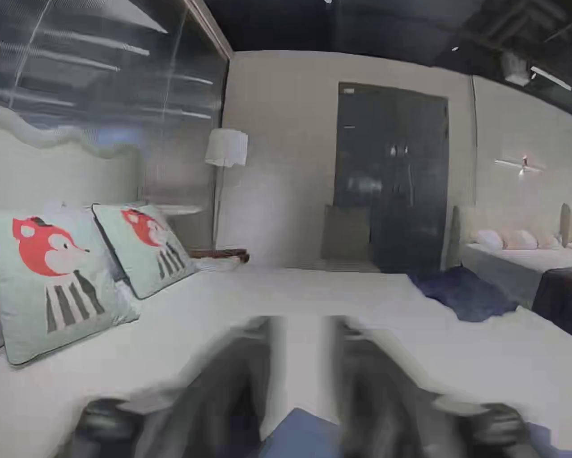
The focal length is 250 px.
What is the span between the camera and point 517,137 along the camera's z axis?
95.42 inches

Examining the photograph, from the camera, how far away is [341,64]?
2.621 m

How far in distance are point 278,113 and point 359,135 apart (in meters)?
0.972

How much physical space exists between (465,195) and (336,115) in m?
1.904

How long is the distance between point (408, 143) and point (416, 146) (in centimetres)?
11.0

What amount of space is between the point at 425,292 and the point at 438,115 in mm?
2680

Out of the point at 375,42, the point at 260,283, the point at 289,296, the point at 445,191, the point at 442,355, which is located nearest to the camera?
the point at 442,355

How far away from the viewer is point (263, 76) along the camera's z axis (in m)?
2.726

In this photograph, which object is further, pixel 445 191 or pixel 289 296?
pixel 445 191

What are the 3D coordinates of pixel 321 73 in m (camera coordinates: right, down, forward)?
(0.404, -1.863, 2.658)

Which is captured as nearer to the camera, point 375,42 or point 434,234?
point 375,42

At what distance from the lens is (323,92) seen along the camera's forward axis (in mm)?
2684

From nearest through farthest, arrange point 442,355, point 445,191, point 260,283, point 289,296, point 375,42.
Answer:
point 442,355 < point 289,296 < point 260,283 < point 375,42 < point 445,191

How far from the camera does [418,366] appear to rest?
48.6 cm

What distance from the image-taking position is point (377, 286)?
106.7 centimetres

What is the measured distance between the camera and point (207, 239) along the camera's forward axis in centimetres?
269.9

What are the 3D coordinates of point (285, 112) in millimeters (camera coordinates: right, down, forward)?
(-17, -1343, 2746)

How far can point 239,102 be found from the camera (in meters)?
2.780

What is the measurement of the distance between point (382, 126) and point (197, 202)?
221.6 cm

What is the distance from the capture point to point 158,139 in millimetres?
1674

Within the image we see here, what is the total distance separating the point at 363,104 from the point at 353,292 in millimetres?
2472

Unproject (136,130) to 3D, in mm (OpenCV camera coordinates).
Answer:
(-972, -620, 1386)
